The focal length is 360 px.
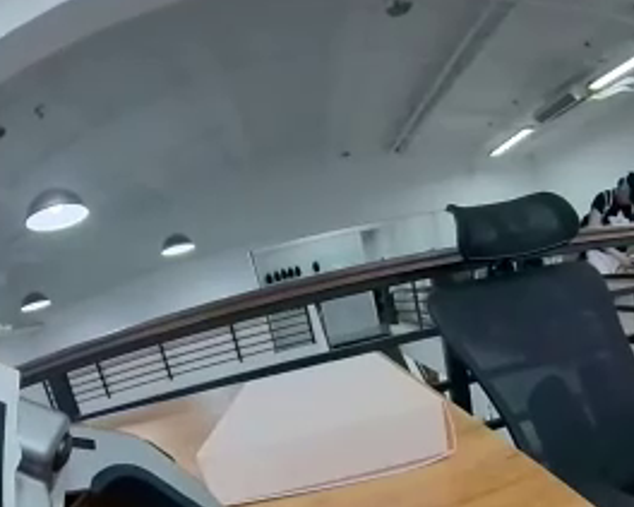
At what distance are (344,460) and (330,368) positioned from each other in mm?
262

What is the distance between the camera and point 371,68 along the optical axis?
171.82 inches

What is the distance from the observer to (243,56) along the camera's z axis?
3.66 metres

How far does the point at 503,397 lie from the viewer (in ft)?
2.10

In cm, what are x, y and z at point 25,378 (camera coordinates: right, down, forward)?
(-96.7, 33.1, 96.1)

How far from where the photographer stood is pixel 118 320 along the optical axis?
18.570ft

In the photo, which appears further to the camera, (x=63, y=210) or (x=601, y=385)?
(x=63, y=210)

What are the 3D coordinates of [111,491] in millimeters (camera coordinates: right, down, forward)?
(-106, 110, 138)

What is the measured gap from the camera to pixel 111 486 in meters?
0.14

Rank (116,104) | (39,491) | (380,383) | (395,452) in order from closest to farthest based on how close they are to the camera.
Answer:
(39,491) < (395,452) < (380,383) < (116,104)

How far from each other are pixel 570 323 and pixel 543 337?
94mm

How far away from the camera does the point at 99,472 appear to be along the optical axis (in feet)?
0.44

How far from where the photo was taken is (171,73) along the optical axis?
11.552 feet

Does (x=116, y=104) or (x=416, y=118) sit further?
(x=416, y=118)

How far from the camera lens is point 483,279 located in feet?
2.72

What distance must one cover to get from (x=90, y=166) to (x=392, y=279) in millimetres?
4582

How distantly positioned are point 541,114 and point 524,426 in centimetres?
573.6

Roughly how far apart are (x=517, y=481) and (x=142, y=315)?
20.869ft

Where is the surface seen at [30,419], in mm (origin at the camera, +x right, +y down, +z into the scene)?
(-111, 53, 107)

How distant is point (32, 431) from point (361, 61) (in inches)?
185.62

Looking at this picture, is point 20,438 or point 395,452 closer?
point 20,438

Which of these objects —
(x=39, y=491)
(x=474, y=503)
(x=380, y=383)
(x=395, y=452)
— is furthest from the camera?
(x=380, y=383)

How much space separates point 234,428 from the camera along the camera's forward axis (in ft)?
1.12
